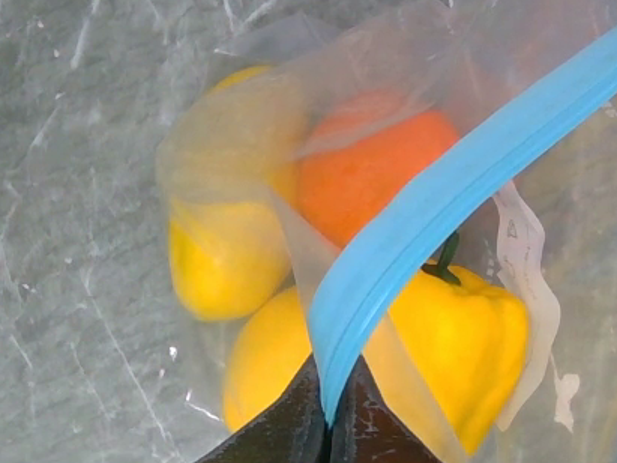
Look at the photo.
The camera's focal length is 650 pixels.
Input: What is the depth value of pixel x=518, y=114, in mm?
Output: I'd estimate 111 mm.
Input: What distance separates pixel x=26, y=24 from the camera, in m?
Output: It's about 0.348 m away.
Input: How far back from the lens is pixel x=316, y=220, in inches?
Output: Approximately 10.7 in.
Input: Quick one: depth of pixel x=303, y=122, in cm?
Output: Looks like 31.3 cm.
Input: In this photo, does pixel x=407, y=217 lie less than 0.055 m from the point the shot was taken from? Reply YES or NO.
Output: NO
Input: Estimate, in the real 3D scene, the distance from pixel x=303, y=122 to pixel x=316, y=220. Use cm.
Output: Best guess: 6.2 cm.
